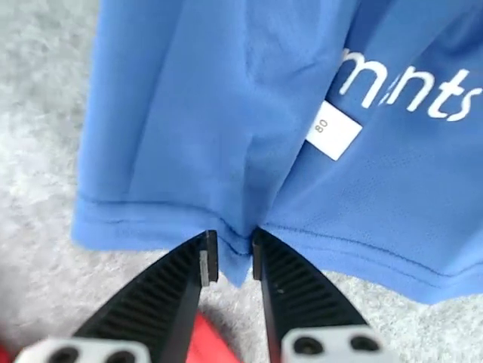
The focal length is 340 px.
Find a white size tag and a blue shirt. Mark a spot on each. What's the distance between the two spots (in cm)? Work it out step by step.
White size tag: at (333, 130), depth ≈ 12.7 cm
Blue shirt: at (226, 114), depth ≈ 12.5 cm
Gap in the image plane ≈ 4.0 cm
Depth gap = 12.7 − 12.5 = 0.2 cm
Distance = √(gap in the image plane² + depth gap²) = √(4.0² + 0.2²) = 4.0 cm
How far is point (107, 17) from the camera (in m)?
0.109
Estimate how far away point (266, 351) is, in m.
0.200
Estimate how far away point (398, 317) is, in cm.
20.0
